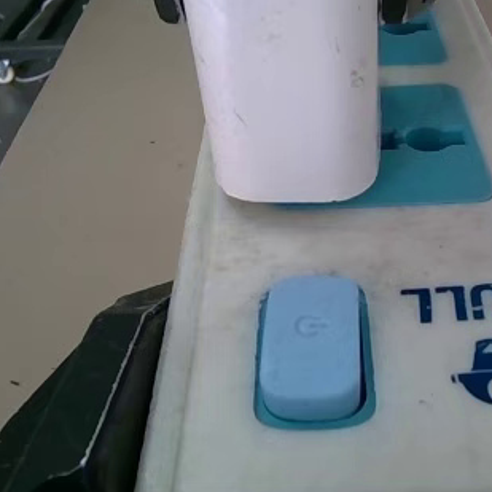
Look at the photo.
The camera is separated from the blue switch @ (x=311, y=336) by 7 cm.
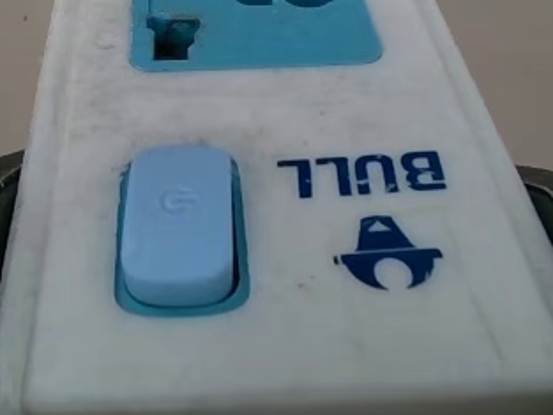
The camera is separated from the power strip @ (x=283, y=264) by 7 cm.
